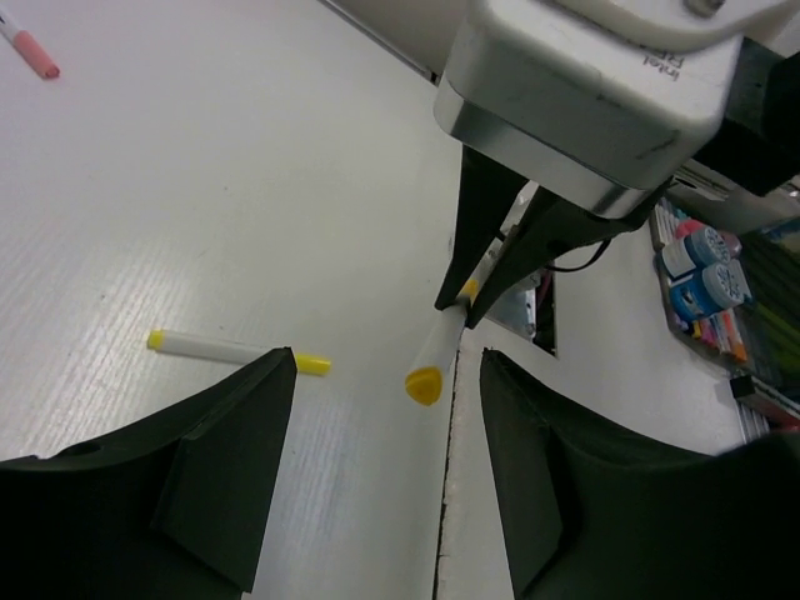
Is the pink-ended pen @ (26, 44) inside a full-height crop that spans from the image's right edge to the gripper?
no

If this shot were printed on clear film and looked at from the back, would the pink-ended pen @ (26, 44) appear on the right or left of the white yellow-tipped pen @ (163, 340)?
right

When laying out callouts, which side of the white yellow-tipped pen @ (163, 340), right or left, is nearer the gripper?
right

